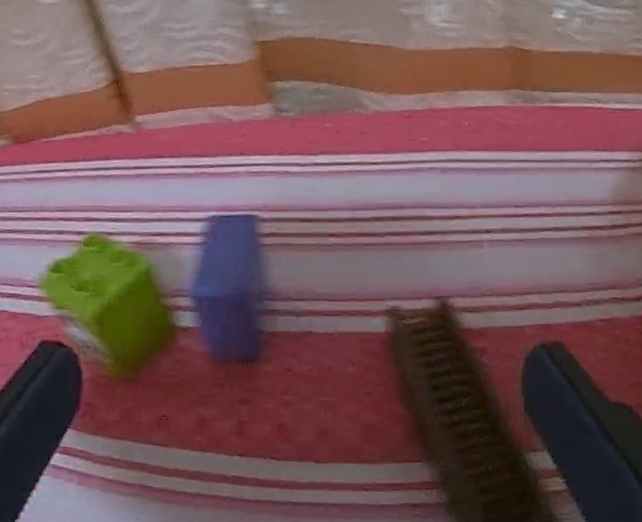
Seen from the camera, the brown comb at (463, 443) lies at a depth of 145 millimeters.
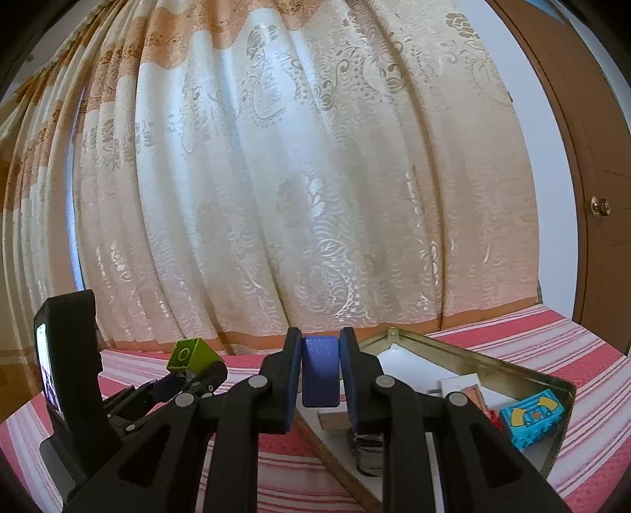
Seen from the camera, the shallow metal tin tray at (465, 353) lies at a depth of 243 millimeters.
